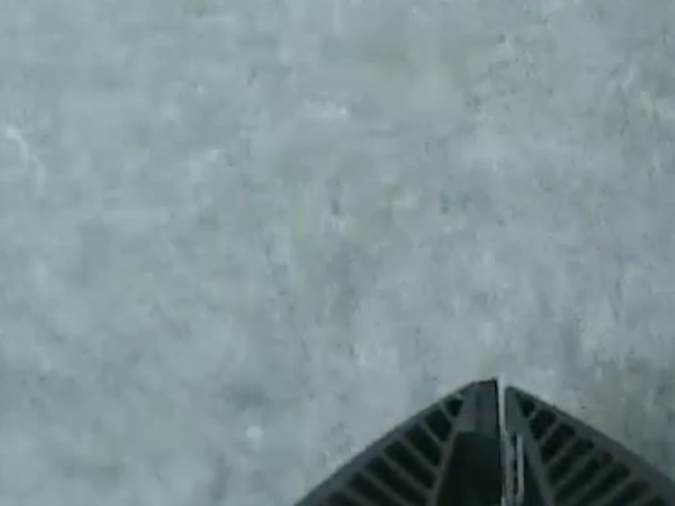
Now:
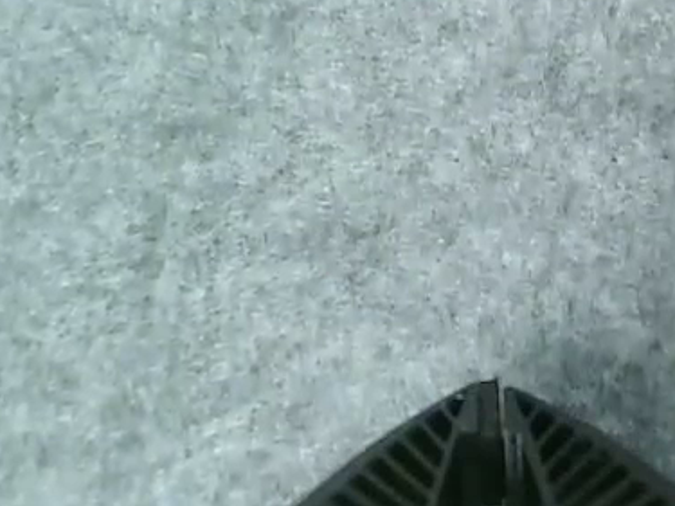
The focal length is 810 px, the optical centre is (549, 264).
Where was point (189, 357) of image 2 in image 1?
out of view
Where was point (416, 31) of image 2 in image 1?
[455, 308]
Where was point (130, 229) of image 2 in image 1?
[200, 485]
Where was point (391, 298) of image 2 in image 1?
out of view
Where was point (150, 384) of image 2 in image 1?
out of view
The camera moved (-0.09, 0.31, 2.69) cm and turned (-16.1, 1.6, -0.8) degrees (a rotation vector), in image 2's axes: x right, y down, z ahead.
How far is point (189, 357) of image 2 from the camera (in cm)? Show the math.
Match in image 1: out of view, so can't triangulate
Depth ≈ 16.0 cm
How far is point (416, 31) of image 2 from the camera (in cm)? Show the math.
Match in image 1: (455, 308)
Lens distortion: small
Without the rotation = (455, 308) rotated by (16.1, -1.6, 0.8) degrees = (430, 75)
Disparity in y = 75 - 31 = 44 px
Pixels from centre = 75 - 264 = -189 px
Depth = (focal length · move down - pixels from centre · move ahead) / disparity = (810 · 0.31 - (-189) · 2.69) / 44 = (251.1 - (-508.41)) / 44 = 759.51 / 44 = 17.3 cm
